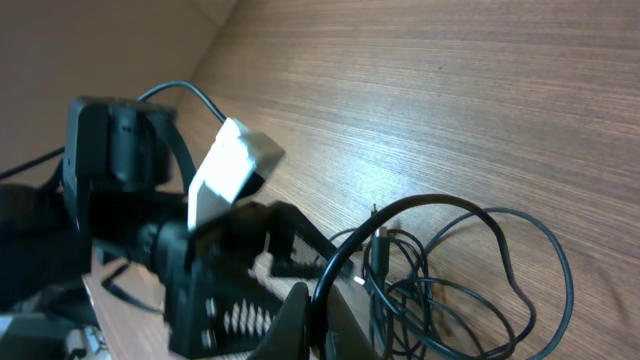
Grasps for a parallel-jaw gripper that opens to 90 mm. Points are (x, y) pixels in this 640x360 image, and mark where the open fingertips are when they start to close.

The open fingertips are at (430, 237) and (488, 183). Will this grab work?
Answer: Yes

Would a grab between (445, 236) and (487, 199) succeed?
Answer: Yes

